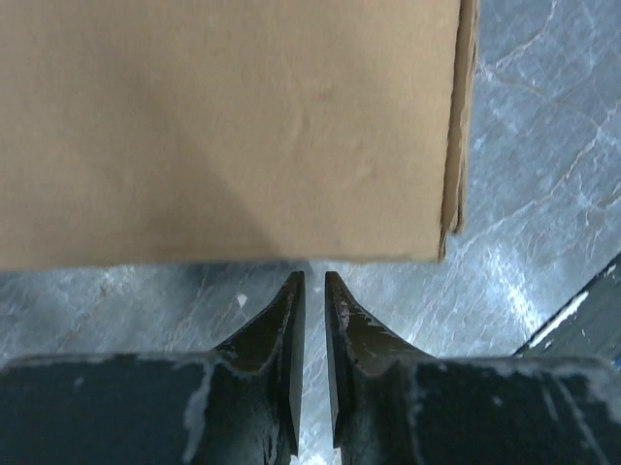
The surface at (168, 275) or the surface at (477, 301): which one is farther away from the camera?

the surface at (477, 301)

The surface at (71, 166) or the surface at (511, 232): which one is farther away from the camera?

the surface at (511, 232)

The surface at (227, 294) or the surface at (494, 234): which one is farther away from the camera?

the surface at (494, 234)

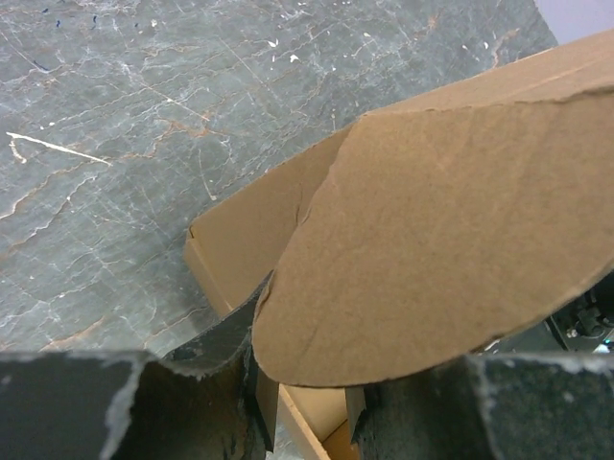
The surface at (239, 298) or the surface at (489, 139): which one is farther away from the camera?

the surface at (239, 298)

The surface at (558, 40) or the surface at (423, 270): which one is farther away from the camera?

the surface at (558, 40)

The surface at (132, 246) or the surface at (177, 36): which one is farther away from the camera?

the surface at (177, 36)

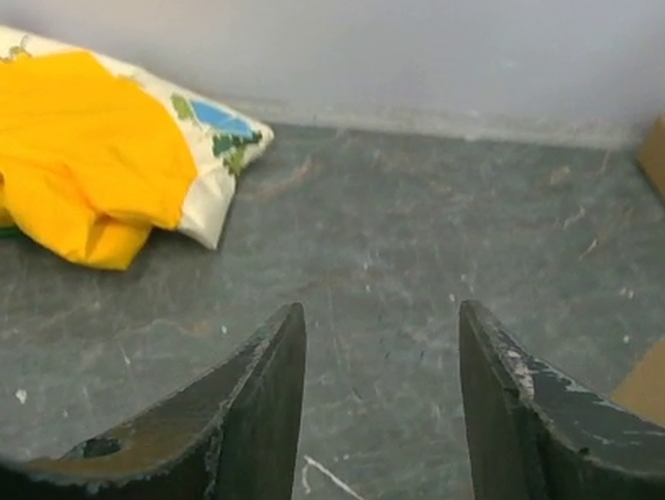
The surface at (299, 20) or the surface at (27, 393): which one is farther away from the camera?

the surface at (299, 20)

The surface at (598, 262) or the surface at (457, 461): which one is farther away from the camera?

the surface at (598, 262)

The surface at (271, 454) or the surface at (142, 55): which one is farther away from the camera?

the surface at (142, 55)

